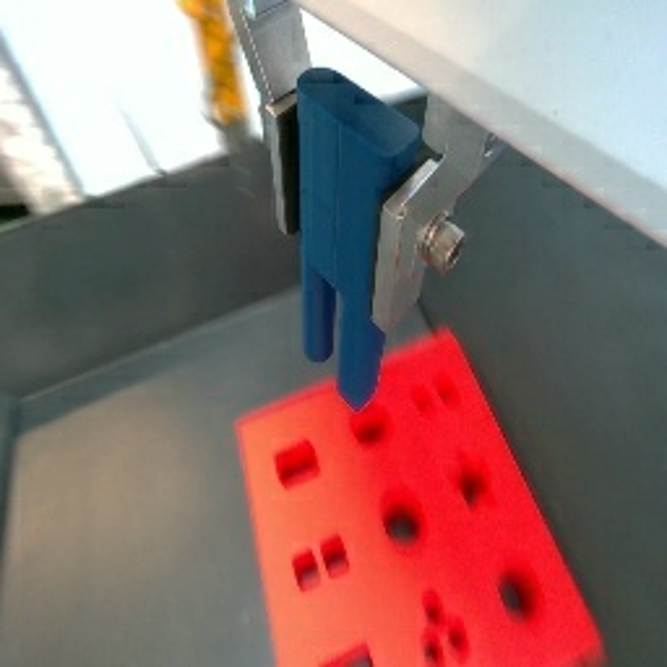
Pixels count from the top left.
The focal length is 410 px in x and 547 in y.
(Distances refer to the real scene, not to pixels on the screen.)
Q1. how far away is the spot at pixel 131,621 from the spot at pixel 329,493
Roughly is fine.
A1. 204 millimeters

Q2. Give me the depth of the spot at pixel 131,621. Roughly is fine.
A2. 369 millimeters

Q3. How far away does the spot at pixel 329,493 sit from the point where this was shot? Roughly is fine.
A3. 357 millimeters

